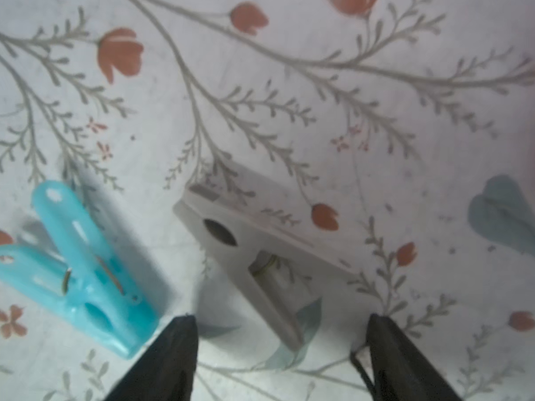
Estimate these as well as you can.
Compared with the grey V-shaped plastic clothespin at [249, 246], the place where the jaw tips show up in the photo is lower.
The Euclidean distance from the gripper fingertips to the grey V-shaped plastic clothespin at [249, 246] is 0.033 meters.
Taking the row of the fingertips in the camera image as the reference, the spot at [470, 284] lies above it.
